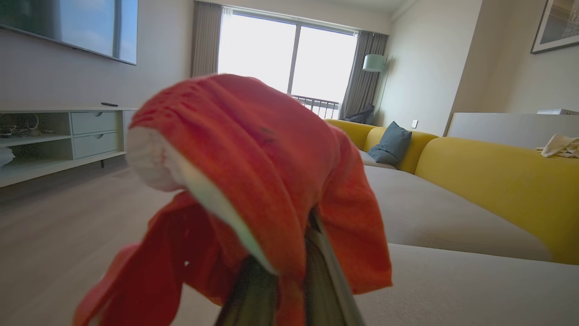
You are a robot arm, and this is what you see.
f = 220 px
How much distance separates the camera from the surface at (467, 13)? Answer: 5.9 feet
Is the surface at (494, 34) out past 4 feet from the camera? Answer: yes
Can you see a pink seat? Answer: no
Find any seat. Give the pixel, then the depth in feet. Answer: (452, 289), 1.4 feet
